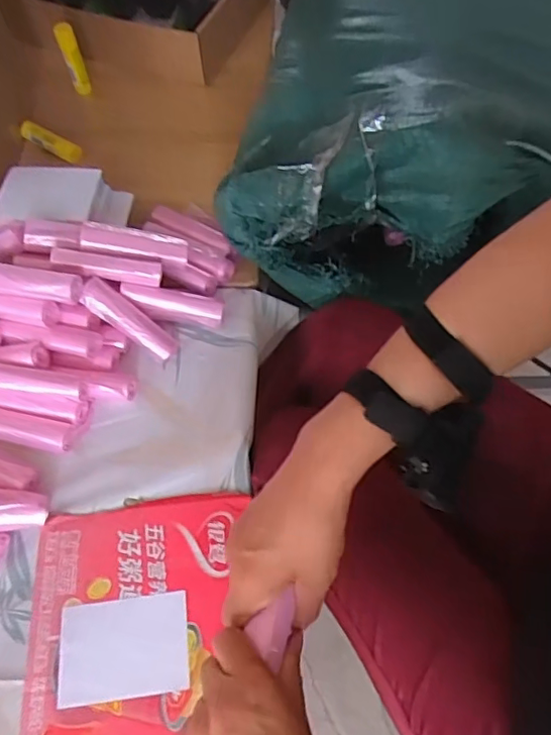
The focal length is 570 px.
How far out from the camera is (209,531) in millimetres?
546

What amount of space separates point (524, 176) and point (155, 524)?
50.9 centimetres

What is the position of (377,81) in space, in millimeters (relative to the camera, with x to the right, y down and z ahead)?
(140, -391, 784)

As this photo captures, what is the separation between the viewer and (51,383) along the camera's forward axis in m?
0.592

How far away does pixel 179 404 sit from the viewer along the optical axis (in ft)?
2.032

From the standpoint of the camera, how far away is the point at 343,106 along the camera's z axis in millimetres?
782

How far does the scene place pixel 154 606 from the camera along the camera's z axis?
20.40 inches

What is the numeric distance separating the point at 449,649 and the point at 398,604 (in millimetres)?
48

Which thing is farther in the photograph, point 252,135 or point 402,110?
point 252,135

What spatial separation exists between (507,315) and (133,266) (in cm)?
41.6

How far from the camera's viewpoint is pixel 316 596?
1.290 feet

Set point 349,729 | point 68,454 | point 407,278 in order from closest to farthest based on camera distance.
point 68,454 → point 407,278 → point 349,729

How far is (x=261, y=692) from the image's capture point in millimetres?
333

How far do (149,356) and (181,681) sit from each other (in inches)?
12.79

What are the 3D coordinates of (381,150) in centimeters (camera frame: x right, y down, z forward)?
(11.3, -22.9, 60.7)

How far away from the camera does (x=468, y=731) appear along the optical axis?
40.6 cm

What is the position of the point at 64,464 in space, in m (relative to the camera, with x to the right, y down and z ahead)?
(-0.218, 0.100, 0.591)

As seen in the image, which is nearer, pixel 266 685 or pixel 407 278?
pixel 266 685

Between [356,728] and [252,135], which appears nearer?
[252,135]

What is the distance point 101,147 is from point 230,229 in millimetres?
304

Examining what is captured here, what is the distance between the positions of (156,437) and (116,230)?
235mm

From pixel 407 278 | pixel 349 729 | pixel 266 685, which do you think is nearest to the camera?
pixel 266 685

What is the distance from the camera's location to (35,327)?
61.5 cm
